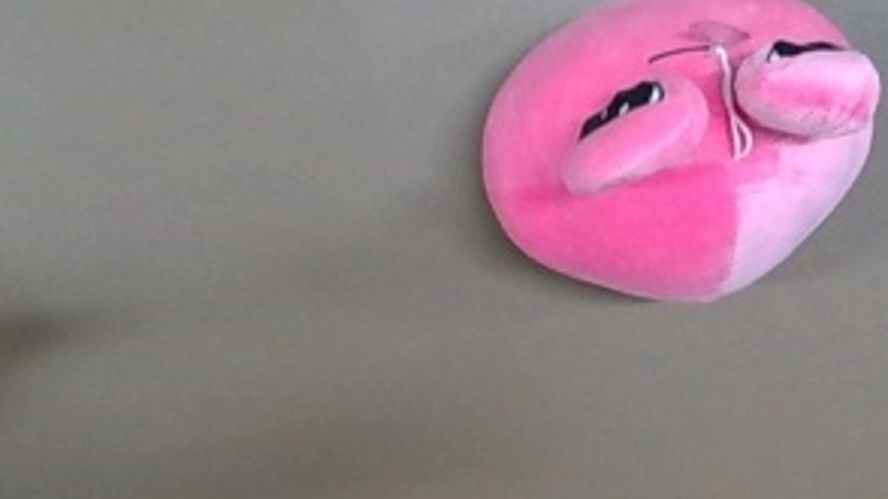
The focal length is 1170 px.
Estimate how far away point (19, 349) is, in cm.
68.3
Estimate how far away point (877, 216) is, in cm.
65.5
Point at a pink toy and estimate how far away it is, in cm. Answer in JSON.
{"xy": [672, 140], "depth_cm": 46.0}
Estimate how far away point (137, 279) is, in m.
0.67
